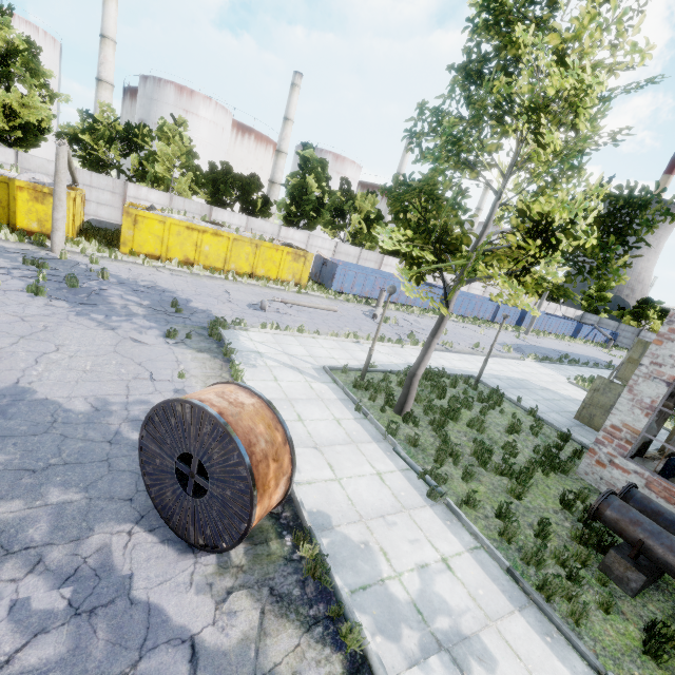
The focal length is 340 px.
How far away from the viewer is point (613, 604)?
17.6 feet

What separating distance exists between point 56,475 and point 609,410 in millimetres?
16522

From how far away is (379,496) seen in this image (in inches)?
258

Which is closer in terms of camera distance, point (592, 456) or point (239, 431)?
point (239, 431)

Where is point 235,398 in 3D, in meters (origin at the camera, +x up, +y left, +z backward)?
(-0.81, 1.36, -4.52)

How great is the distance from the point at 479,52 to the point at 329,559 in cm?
1086

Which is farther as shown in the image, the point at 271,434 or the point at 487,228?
the point at 487,228

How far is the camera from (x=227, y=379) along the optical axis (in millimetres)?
9188

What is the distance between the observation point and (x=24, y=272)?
12305 mm

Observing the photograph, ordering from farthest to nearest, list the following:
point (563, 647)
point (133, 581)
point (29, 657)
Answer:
point (563, 647), point (133, 581), point (29, 657)

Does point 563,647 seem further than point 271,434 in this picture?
Yes

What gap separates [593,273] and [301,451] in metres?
7.64

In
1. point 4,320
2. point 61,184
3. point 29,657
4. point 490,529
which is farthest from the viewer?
point 61,184

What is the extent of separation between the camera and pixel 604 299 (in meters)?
58.2

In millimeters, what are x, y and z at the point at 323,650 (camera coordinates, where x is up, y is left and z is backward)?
(-3614, 165, -3900)

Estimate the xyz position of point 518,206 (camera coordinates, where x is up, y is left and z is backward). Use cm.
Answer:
(331, -456, -851)

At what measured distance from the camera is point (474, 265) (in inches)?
297

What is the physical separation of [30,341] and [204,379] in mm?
4167

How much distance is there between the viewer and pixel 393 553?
542 centimetres

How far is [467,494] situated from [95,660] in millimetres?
6244

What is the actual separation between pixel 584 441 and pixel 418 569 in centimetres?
1040

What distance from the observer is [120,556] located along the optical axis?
4234 millimetres

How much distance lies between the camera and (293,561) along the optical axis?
4.81m
